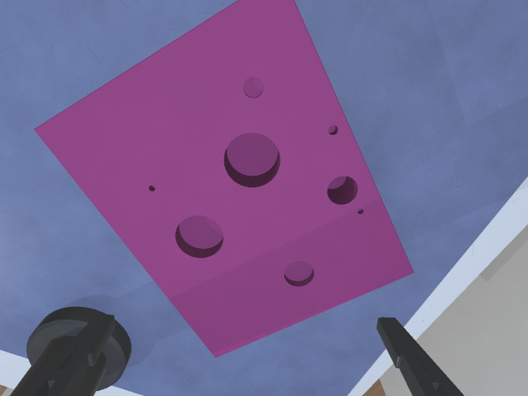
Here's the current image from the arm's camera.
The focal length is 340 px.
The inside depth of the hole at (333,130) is 0.8 cm.
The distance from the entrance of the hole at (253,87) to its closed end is 0.4 cm.
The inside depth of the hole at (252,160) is 2.5 cm.
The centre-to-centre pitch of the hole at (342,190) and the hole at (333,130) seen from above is 4.1 cm.
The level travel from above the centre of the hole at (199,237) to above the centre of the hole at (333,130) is 11.6 cm.
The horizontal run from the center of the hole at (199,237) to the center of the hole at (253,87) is 10.7 cm.
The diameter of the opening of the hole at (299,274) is 2.2 cm.
